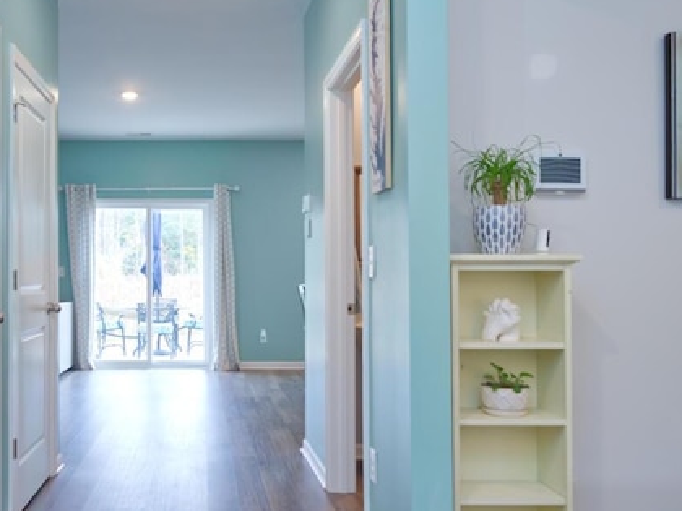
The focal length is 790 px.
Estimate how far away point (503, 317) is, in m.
2.514
